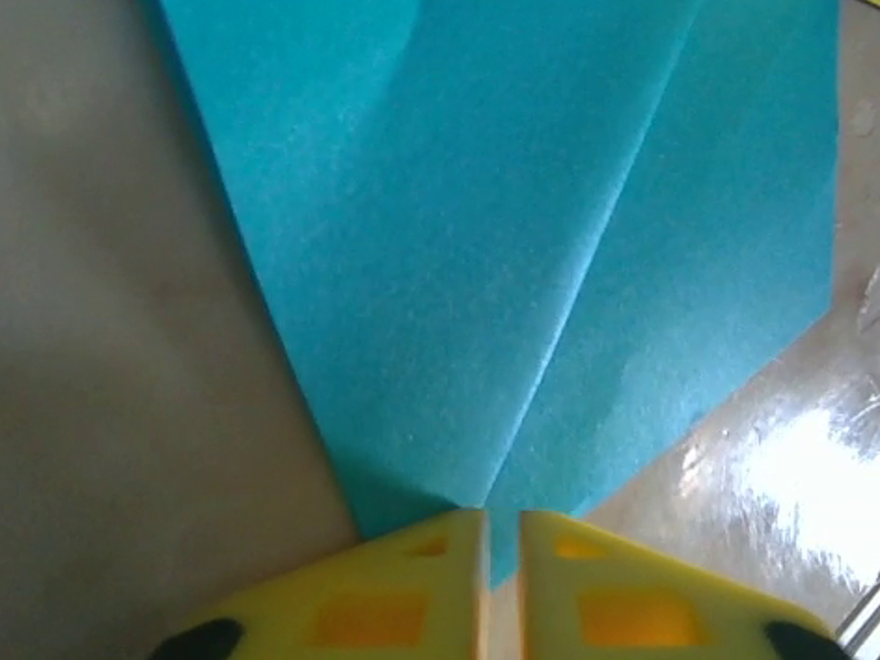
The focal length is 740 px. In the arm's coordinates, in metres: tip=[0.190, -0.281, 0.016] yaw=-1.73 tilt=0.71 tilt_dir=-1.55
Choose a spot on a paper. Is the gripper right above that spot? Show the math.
Paper: at (517, 112)
Going straight down, the gripper lands at: (486, 534)
Error right in the image: about 0.003 m
Error up in the image: about 0.054 m
Image right, in the arm's axes = (cos(yaw), sin(yaw)) = (cos(-1.73), sin(-1.73)) = (-0.159, -0.987)
Image up, in the arm's axes = (-sin(yaw), cos(yaw)) = (0.987, -0.159)
Move = error right * image right + error up * image up = 0.003 * (-0.159, -0.987) + 0.054 * (0.987, -0.159) = (0.053, -0.012) m
New position = tip + move = (0.190, -0.281) + (0.053, -0.012) = (0.243, -0.293) m
Length of the move = sqrt(0.053^2 + (-0.012)^2) = 0.054 m
Lined up (within 0.02 m)? 0.054 >= 0.02, so no
